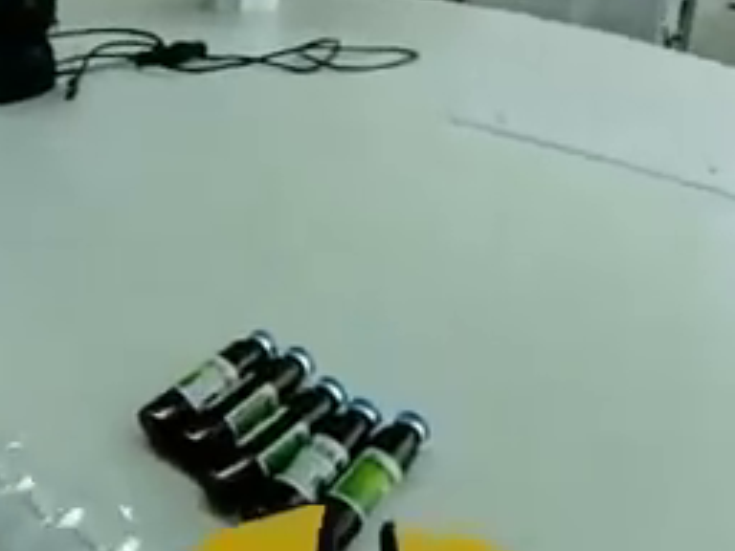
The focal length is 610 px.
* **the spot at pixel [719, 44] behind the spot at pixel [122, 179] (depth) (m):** 1.990
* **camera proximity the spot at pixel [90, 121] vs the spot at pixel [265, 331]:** spot at pixel [265, 331]
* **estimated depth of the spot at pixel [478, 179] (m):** 0.434
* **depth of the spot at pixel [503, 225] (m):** 0.381
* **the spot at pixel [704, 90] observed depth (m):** 0.701
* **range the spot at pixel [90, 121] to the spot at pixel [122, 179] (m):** 0.135
